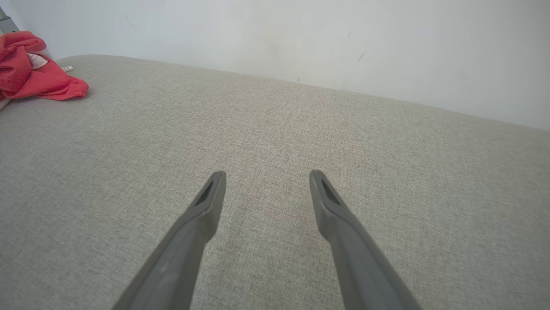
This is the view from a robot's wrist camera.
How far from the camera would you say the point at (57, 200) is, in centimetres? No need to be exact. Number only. 16
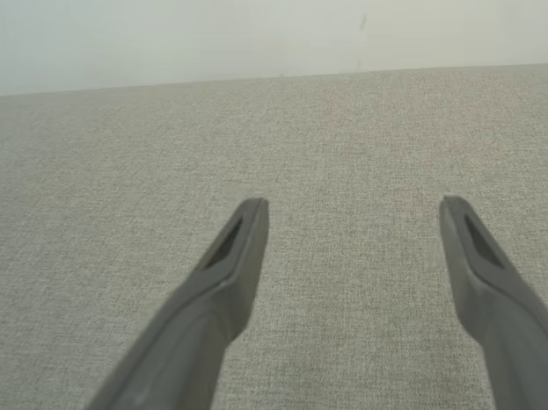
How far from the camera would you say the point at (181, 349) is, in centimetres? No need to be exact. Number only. 7
